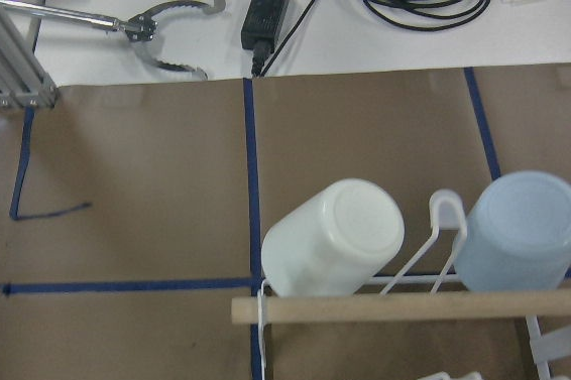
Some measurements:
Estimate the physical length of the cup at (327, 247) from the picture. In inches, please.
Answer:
3.8
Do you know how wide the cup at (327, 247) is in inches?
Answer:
2.3
